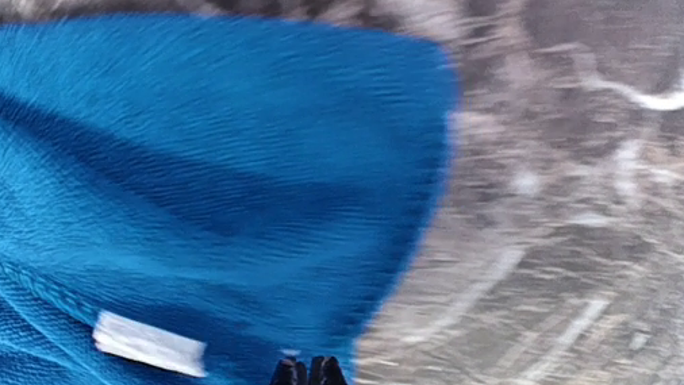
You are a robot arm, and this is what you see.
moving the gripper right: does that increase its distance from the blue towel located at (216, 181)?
Yep
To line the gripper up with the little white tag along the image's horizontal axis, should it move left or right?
Left
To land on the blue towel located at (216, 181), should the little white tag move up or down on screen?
Up
